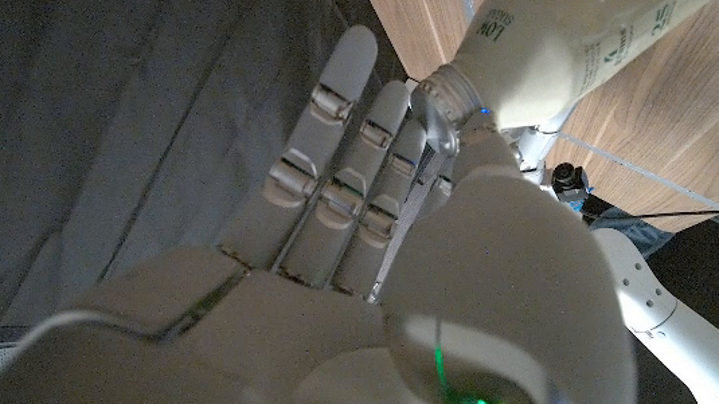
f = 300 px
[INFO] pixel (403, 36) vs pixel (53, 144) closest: pixel (53, 144)
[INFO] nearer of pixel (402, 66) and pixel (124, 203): pixel (124, 203)
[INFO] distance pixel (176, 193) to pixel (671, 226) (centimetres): 104.5
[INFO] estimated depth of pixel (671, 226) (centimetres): 63.9
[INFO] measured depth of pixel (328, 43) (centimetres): 62.4
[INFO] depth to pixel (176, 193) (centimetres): 55.7
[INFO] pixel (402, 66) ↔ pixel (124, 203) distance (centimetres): 69.6
